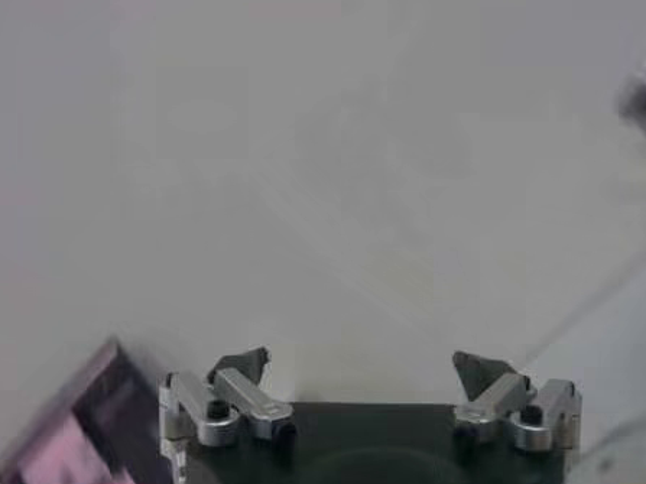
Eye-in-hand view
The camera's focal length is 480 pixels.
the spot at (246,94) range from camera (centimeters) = 70.7
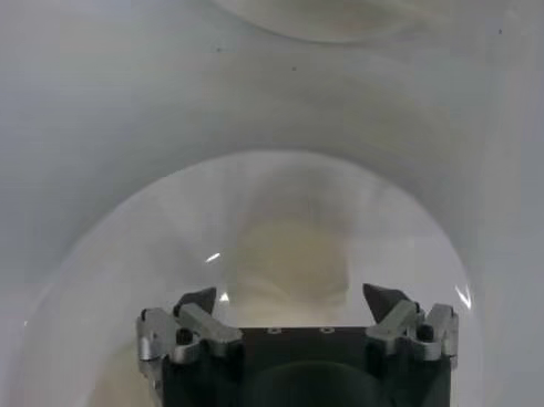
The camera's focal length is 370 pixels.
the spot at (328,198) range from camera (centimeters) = 24.1
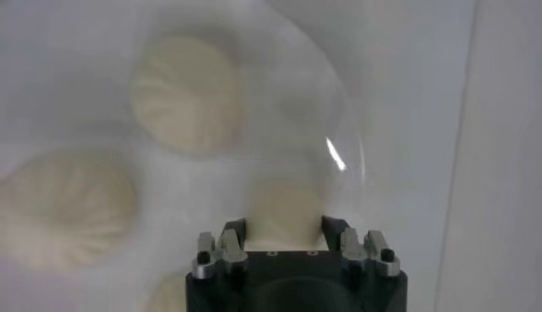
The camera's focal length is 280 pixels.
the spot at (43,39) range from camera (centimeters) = 17.4
